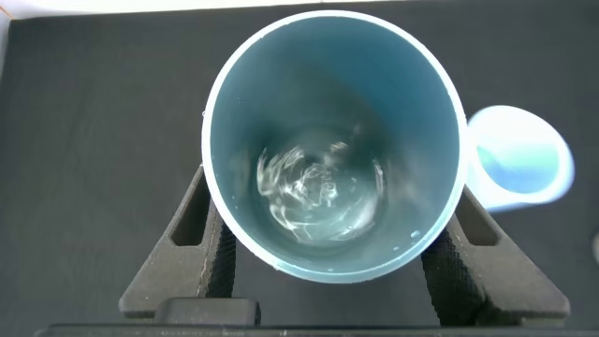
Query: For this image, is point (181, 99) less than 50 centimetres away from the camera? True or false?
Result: True
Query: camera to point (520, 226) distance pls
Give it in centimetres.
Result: 31.3 centimetres
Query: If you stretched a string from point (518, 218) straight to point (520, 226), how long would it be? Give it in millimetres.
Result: 8 millimetres
